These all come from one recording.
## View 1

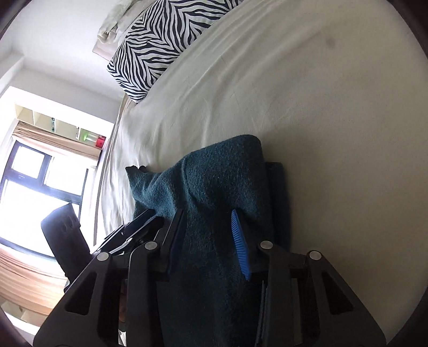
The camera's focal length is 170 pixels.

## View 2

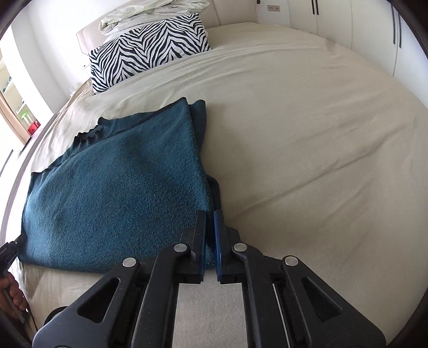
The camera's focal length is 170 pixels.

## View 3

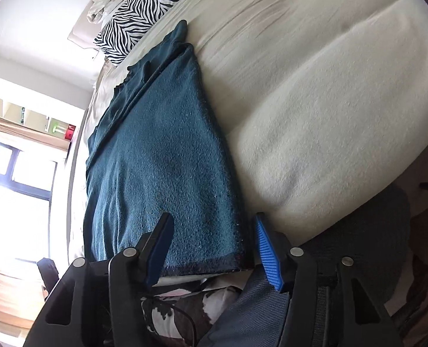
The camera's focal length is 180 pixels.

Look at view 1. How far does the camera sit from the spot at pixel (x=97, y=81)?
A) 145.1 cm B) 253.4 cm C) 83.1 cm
A
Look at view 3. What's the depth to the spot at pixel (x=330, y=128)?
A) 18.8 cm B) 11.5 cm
B
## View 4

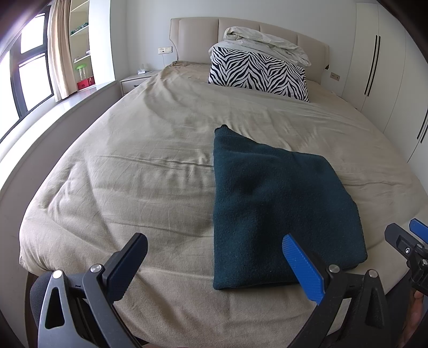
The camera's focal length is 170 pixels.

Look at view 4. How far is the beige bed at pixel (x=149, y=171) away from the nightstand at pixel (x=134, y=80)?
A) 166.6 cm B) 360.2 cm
A
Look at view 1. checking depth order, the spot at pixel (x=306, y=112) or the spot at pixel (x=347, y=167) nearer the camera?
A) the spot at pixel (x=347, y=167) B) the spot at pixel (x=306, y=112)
A
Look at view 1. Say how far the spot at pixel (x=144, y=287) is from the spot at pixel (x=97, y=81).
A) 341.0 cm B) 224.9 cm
B
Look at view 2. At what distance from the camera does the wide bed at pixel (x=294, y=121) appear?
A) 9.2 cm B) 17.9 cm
B
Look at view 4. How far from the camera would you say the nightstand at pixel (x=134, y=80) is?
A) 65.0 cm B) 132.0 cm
B
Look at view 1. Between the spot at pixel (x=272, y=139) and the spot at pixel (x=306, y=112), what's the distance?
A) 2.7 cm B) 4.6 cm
B
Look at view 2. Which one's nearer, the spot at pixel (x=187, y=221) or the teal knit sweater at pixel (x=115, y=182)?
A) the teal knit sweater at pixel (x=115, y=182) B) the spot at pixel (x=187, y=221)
B
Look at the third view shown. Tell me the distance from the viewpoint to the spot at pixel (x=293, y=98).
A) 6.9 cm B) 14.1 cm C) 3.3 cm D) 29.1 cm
B
